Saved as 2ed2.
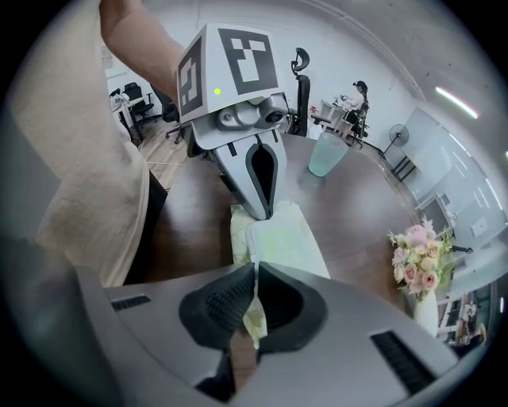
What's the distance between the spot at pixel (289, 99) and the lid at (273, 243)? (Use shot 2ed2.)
About 342.7 centimeters.
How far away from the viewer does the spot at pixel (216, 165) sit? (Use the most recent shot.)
About 27.5 centimeters.
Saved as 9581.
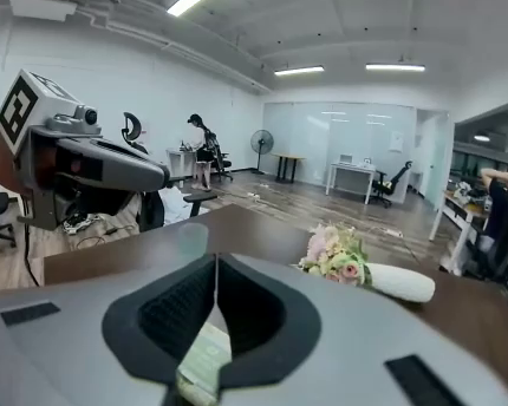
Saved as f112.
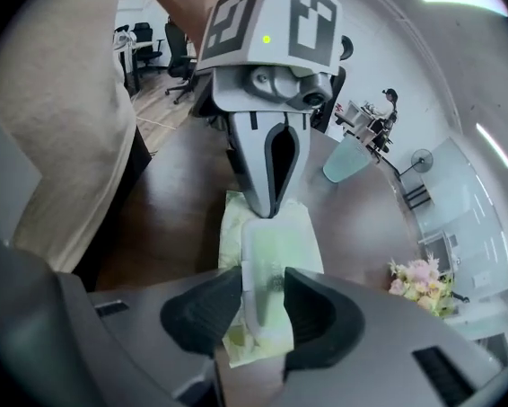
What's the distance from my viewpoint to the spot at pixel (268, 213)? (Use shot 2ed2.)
About 15.1 centimeters.
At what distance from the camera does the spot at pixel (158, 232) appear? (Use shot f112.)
About 14.8 centimeters.
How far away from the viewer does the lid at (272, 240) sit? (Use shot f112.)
About 12.1 centimeters.
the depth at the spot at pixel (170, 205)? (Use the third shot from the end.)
About 20.1 centimeters.
